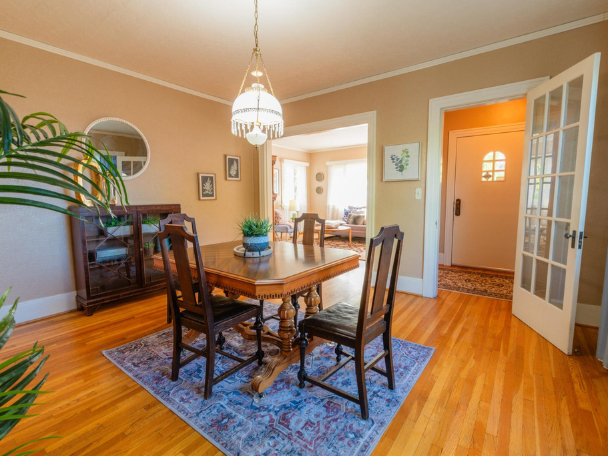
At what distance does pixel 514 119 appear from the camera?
417 centimetres

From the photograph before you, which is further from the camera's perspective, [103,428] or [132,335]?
[132,335]

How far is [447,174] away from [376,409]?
392cm

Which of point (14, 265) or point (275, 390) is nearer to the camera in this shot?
point (275, 390)

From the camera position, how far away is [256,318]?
2.10 meters

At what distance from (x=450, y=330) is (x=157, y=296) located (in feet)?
9.80

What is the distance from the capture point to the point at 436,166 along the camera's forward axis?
323cm

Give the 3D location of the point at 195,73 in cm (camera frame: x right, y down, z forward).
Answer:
(-117, -166, 337)

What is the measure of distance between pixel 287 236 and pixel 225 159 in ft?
12.3

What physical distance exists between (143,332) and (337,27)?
2.95 m

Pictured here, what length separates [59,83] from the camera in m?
2.86

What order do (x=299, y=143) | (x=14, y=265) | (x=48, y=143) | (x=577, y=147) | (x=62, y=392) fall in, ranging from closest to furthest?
(x=48, y=143), (x=62, y=392), (x=577, y=147), (x=14, y=265), (x=299, y=143)

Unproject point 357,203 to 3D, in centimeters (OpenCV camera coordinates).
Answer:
(149, -69, 878)

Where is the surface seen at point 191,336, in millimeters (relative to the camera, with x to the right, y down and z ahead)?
(-815, 781, 2265)

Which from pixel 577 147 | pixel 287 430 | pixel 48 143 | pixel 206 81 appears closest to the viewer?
pixel 48 143

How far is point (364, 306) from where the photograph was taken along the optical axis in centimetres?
153

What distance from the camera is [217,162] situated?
4.24 meters

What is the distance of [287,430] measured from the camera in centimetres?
155

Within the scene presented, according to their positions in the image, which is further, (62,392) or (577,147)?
(577,147)

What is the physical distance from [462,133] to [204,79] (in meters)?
3.58

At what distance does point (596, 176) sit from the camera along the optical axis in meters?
2.53

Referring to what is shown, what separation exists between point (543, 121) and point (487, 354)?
6.25 feet

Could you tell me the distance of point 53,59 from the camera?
2813 millimetres
